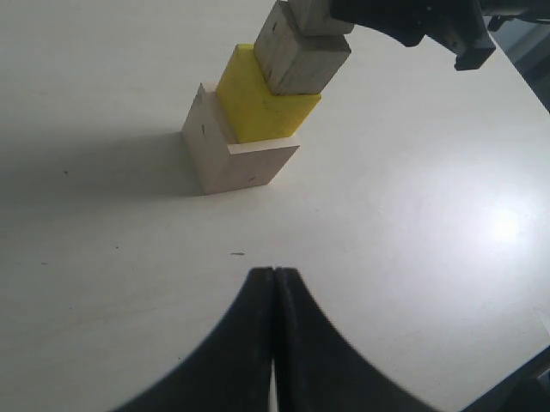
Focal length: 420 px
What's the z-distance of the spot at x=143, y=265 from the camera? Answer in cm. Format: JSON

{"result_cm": 37.0}

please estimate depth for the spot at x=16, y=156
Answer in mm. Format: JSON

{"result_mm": 372}

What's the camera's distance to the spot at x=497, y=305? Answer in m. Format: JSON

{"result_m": 0.525}

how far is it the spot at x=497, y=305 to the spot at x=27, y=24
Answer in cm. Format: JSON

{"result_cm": 62.3}

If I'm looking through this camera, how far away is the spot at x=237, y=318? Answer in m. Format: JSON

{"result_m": 0.088}

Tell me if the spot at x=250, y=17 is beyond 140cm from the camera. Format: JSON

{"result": false}

